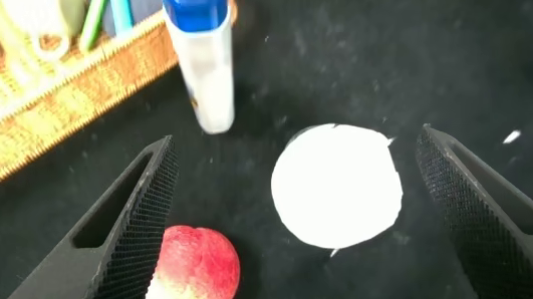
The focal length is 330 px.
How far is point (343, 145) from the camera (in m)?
0.268
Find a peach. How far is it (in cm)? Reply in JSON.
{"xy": [194, 274], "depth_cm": 19.9}
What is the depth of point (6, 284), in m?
0.247
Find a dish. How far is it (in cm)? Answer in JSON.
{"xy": [337, 184], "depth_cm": 26.2}
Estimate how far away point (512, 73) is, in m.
0.345
